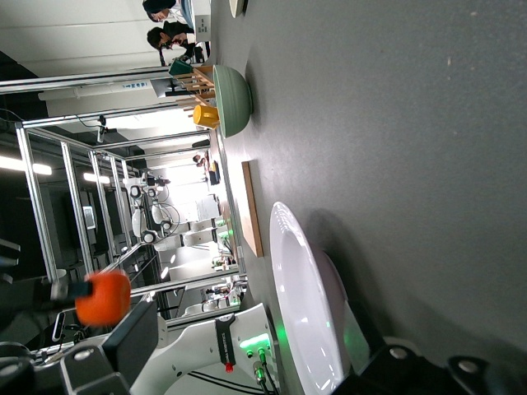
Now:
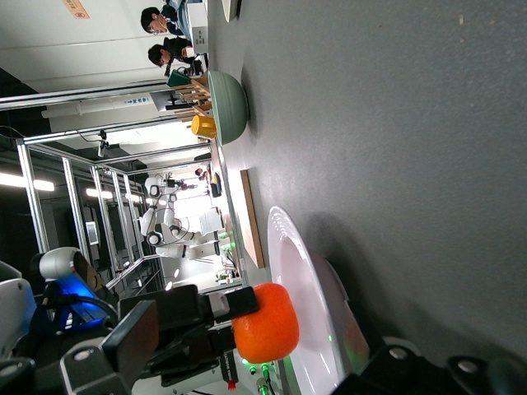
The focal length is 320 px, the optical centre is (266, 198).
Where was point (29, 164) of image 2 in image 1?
[28, 148]
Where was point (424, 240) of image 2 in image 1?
[413, 241]
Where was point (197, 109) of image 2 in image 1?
[198, 97]
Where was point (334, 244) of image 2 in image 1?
[333, 239]
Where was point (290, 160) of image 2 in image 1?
[293, 157]
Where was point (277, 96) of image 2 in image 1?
[282, 96]
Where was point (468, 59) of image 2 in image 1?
[454, 92]
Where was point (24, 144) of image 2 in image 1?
[23, 128]
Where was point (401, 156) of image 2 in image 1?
[396, 166]
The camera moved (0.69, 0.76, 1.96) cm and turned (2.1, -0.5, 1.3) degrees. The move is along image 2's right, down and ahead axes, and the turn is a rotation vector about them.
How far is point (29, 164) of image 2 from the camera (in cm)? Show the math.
In image 1: (28, 148)
Lens distortion: small
With the camera's turn undone = (28, 148) rotated by (-2.1, 0.5, -1.3) degrees = (32, 166)
Parallax in x = 32 − 29 = 3 px, too small to triangulate
Estimated depth ≈ 195.4 cm
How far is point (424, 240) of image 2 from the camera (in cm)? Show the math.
In image 1: (413, 241)
Lens distortion: small
With the camera's turn undone = (413, 241) rotated by (-2.1, 0.5, -1.3) degrees = (418, 250)
Parallax in y = 250 − 240 = 10 px
Pixels from centre = 250 − 198 = 52 px
Depth = (focal length × move down − pixels from centre × move ahead) ÷ parallax = (320 × 0.76 − 52 × 1.96) ÷ 10 = (243.2 − 101.92) ÷ 10 = 141.28 ÷ 10 = 14.1 cm
